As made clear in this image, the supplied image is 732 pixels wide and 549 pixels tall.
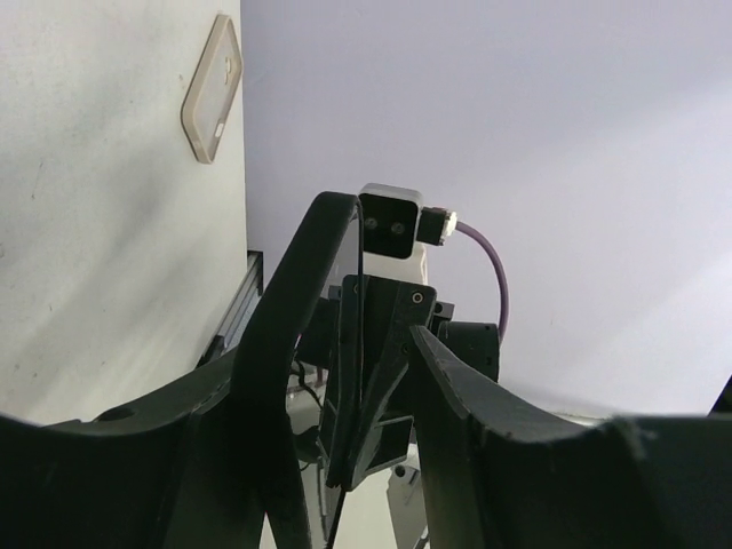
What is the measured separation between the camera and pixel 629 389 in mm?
908

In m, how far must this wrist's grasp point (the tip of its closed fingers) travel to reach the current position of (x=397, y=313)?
0.110

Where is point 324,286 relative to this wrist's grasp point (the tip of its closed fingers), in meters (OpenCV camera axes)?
(-0.004, -0.016, -0.048)

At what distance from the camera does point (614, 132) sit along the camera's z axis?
25.56 inches

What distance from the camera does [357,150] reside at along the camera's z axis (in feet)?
2.208

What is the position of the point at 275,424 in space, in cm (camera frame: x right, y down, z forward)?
(-1.7, 2.8, 8.7)

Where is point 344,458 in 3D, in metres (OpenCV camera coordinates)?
(-0.008, 0.076, 0.193)

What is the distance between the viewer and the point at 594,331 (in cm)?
83.7

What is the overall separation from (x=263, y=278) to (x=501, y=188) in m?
0.441

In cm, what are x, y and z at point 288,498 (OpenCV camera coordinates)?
(-1.6, 4.8, 9.7)

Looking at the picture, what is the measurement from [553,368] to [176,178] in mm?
772

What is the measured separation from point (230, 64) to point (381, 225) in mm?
342

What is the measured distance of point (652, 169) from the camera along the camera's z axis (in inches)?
26.66

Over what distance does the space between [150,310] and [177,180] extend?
125mm

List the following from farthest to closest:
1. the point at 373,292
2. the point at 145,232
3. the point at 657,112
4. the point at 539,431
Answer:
the point at 657,112 → the point at 145,232 → the point at 373,292 → the point at 539,431

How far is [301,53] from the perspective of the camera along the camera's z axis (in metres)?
0.602

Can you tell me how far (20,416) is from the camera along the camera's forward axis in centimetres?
25.7

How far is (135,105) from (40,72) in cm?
9.7

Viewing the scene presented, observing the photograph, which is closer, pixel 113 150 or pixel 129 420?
pixel 129 420

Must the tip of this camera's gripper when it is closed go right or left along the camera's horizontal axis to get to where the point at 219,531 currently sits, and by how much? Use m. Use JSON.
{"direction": "left", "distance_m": 0.021}

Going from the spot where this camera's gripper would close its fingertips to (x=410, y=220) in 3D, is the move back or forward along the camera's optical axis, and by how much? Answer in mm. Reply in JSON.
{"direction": "forward", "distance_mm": 141}

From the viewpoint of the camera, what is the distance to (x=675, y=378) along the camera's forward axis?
2.910 ft

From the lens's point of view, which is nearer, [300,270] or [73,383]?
[300,270]

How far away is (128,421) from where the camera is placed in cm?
6.7

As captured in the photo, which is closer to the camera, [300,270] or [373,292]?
[300,270]

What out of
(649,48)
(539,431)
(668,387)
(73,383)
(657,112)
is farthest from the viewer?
(668,387)

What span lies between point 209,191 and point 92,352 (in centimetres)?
25.0
